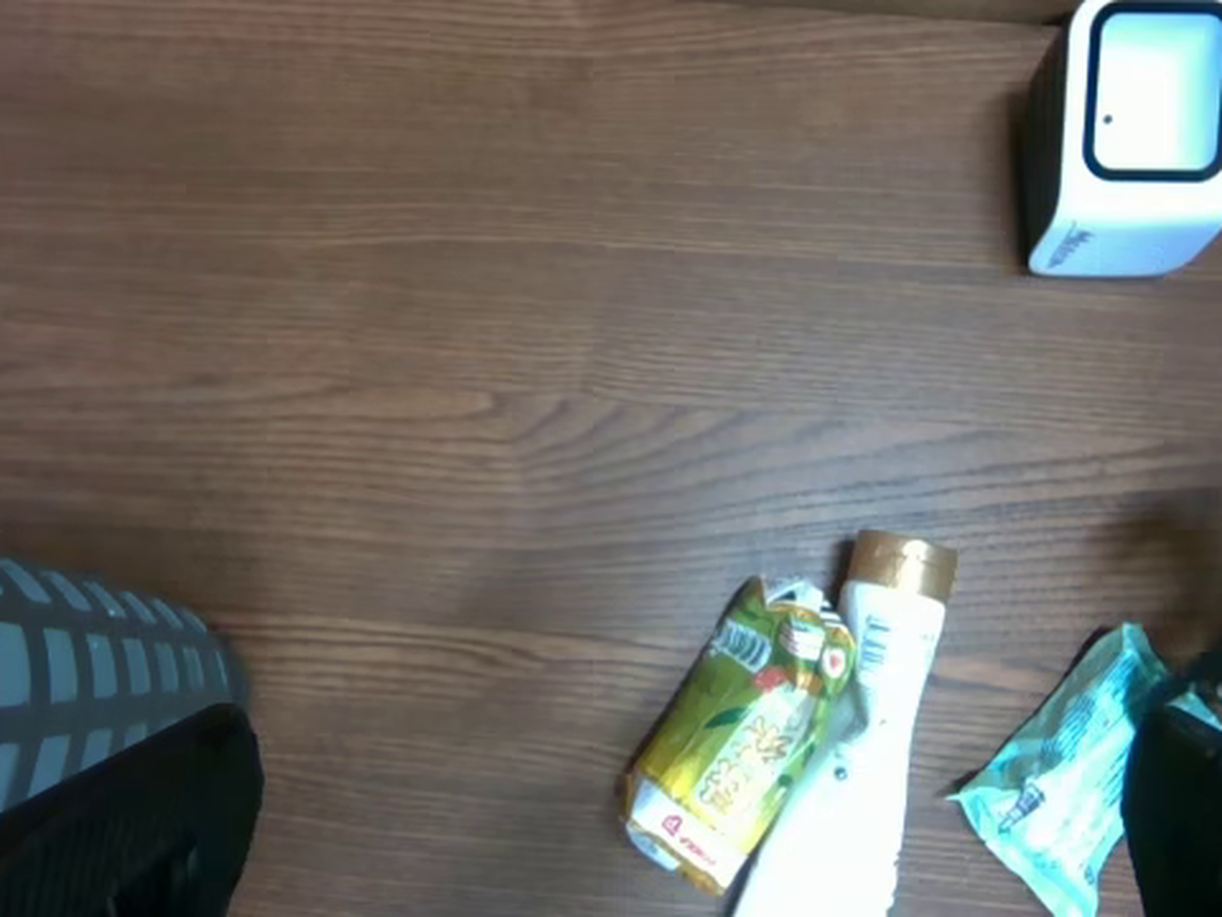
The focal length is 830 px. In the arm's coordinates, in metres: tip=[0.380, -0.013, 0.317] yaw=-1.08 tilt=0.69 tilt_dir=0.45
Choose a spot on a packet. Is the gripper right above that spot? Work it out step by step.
Packet: pixel (716, 767)
Spot straight below the gripper: (654, 681)
Gap right in the picture ≈ 0.028 m
Gap up in the picture ≈ -0.035 m
Picture right, in the arm's axes = (cos(yaw), sin(yaw)) = (cos(-1.08), sin(-1.08)) = (0.471, -0.882)
Picture up, in the arm's axes = (-sin(yaw), cos(yaw)) = (0.882, 0.471)
Move = gap right × picture right + gap up × picture up = 0.028 × (0.471, -0.882) + (-0.035) × (0.882, 0.471) = (-0.018, -0.041) m
Target = tip + move = (0.380, -0.013) + (-0.018, -0.041) = (0.362, -0.054) m
Distance to move = √((-0.018)² + (-0.041)²) = 0.045 m
Lined up (within 0.02 m)? 0.045 ≥ 0.02, so no
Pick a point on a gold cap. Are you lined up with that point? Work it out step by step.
Gold cap: pixel (897, 561)
Spot straight below the gripper: (654, 681)
Gap right in the picture ≈ 0.110 m
Gap up in the picture ≈ 0.055 m
Picture right, in the arm's axes = (cos(yaw), sin(yaw)) = (cos(-1.08), sin(-1.08)) = (0.471, -0.882)
Picture up, in the arm's axes = (-sin(yaw), cos(yaw)) = (0.882, 0.471)
Move = gap right × picture right + gap up × picture up = 0.110 × (0.471, -0.882) + 0.055 × (0.882, 0.471) = (0.100, -0.071) m
Target = tip + move = (0.380, -0.013) + (0.100, -0.071) = (0.480, -0.084) m
Distance to move = √(0.100² + (-0.071)²) = 0.123 m
Lined up (within 0.02 m)? 0.123 ≥ 0.02, so no
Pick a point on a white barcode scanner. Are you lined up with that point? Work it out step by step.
White barcode scanner: pixel (1136, 105)
Spot straight below the gripper: (654, 681)
Gap right in the picture ≈ 0.230 m
Gap up in the picture ≈ 0.274 m
Picture right, in the arm's axes = (cos(yaw), sin(yaw)) = (cos(-1.08), sin(-1.08)) = (0.471, -0.882)
Picture up, in the arm's axes = (-sin(yaw), cos(yaw)) = (0.882, 0.471)
Move = gap right × picture right + gap up × picture up = 0.230 × (0.471, -0.882) + 0.274 × (0.882, 0.471) = (0.350, -0.074) m
Target = tip + move = (0.380, -0.013) + (0.350, -0.074) = (0.730, -0.087) m
Distance to move = √(0.350² + (-0.074)²) = 0.358 m
Lined up (within 0.02 m)? 0.358 ≥ 0.02, so no
